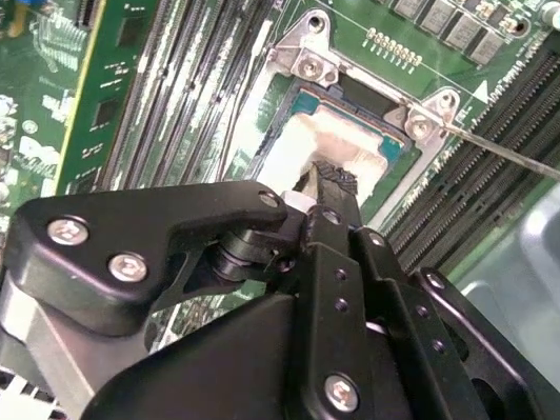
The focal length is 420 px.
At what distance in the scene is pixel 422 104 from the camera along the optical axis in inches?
6.06

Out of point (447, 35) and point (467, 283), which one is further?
point (467, 283)

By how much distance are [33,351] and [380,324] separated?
6.9 cm

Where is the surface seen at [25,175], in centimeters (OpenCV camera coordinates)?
(-11.0, -1.5, 18.4)

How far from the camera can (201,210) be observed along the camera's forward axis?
0.309 feet

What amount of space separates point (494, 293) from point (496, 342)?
0.087 metres

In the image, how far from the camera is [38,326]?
67 mm

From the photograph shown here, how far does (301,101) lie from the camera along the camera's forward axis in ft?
0.498

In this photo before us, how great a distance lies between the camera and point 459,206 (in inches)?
6.95

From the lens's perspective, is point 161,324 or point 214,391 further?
point 161,324

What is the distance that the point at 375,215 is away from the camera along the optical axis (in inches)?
7.15

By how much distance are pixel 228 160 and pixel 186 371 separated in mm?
119

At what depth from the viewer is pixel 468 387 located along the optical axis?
0.076 m

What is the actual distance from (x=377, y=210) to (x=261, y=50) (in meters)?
0.081

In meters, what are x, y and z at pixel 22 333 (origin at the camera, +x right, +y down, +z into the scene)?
(-0.043, 0.021, 0.071)

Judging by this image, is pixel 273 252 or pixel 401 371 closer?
pixel 401 371

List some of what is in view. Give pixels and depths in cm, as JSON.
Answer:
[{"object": "locking lever", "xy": [532, 164], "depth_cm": 11.0}]

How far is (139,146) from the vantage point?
0.557 ft
